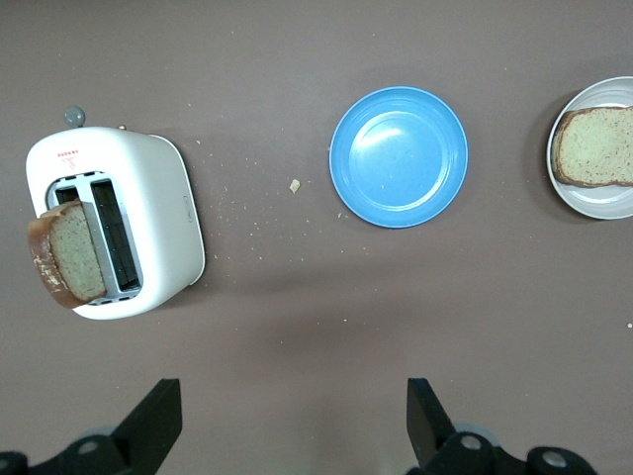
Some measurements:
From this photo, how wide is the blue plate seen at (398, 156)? Something like 20.1 centimetres.
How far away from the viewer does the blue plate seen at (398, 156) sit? Depth: 56.5 centimetres.
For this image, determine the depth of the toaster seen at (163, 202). Estimated at 47.2 centimetres.
